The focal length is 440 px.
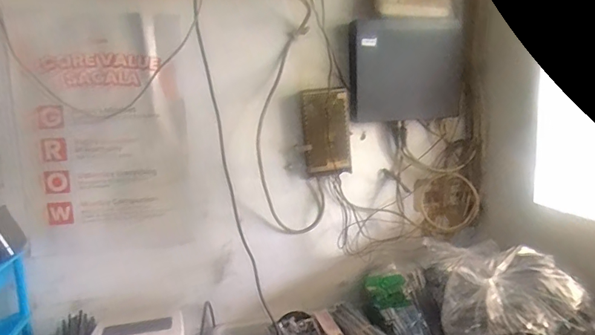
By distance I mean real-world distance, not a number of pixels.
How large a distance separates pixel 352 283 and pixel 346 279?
20mm

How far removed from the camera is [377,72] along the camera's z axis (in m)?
1.035

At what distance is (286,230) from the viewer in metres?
1.073

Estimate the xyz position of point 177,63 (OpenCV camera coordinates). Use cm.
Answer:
(-24.8, -21.6, 90.2)

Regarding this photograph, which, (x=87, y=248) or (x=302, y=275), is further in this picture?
(x=302, y=275)

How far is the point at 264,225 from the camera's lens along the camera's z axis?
105.6cm

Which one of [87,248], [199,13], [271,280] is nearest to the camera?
[199,13]

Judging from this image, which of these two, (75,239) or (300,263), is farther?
(300,263)

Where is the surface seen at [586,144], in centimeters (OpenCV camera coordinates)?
(64.1, -5.2, 96.7)

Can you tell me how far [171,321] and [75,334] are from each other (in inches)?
7.49

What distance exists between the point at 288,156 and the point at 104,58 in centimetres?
44.3

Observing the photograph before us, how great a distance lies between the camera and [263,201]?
104.5 centimetres

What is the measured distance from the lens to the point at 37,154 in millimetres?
848

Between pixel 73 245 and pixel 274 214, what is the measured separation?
449mm

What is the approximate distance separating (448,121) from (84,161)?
871 mm

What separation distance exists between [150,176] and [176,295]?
0.289 meters

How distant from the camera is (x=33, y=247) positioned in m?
0.937

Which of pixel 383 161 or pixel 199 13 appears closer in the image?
pixel 199 13

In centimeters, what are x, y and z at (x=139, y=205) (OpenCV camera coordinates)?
(-34.9, 8.4, 96.4)

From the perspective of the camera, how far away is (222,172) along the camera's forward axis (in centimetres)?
99.6

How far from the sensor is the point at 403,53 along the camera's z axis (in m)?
1.037

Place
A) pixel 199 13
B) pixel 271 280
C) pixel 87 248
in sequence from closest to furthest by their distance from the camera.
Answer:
pixel 199 13 < pixel 87 248 < pixel 271 280

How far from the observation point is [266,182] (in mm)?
1032
